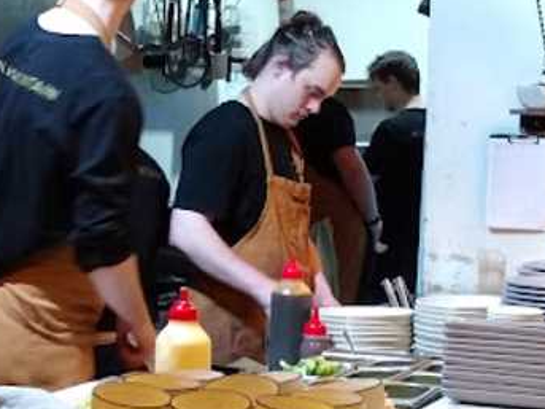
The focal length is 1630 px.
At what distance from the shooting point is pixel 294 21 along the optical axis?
4403mm

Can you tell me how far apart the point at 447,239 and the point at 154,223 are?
138 cm

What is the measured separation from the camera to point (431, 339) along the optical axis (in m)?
3.07

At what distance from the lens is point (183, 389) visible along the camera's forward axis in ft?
6.90

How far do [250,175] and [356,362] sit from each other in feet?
4.41

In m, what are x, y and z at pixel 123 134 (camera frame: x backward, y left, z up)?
(-2.94, 0.27, 0.13)

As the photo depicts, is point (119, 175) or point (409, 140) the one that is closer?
point (119, 175)

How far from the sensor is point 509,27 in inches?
238

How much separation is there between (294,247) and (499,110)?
195cm

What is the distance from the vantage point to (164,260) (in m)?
5.48

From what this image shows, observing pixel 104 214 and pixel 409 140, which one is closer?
pixel 104 214

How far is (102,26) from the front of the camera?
3089mm

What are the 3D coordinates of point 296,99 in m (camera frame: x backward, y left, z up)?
(-4.28, -0.06, 0.28)

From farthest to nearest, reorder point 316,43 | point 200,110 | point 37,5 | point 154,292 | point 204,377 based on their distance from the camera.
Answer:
1. point 200,110
2. point 37,5
3. point 154,292
4. point 316,43
5. point 204,377

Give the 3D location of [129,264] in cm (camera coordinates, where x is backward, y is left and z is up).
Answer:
(-302, 27, -11)

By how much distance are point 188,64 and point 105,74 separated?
4827mm

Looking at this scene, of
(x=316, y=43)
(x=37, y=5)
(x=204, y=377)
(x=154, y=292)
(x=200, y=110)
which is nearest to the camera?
(x=204, y=377)

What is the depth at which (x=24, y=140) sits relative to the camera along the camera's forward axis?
2991 millimetres

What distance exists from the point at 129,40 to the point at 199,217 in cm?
326

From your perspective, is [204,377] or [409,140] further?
[409,140]

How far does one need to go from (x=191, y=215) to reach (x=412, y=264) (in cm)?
329

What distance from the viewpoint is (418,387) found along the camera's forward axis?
2.66m

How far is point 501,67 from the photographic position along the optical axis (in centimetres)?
605
